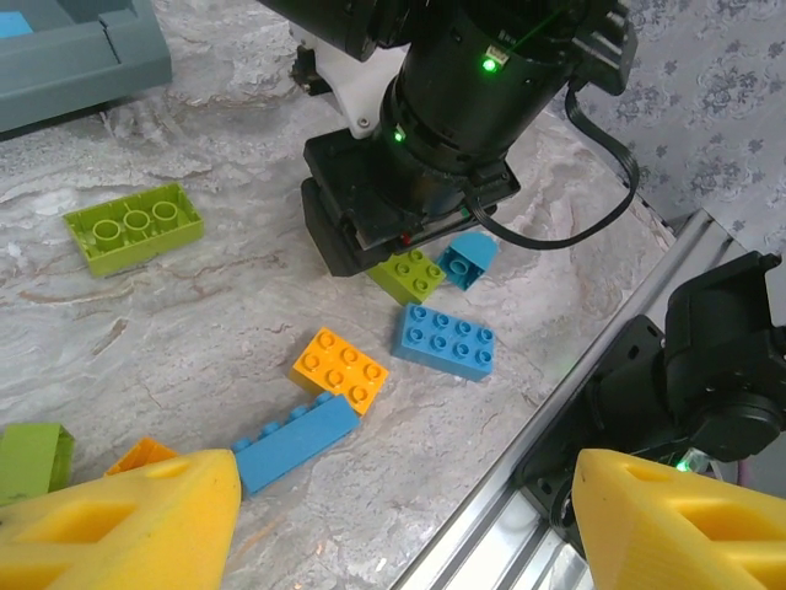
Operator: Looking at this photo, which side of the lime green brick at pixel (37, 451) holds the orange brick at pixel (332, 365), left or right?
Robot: right
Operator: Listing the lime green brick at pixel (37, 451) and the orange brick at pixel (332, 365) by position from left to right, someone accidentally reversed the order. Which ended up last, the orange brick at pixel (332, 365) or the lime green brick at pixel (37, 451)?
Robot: the lime green brick
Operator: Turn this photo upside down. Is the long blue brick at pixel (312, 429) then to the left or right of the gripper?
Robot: right
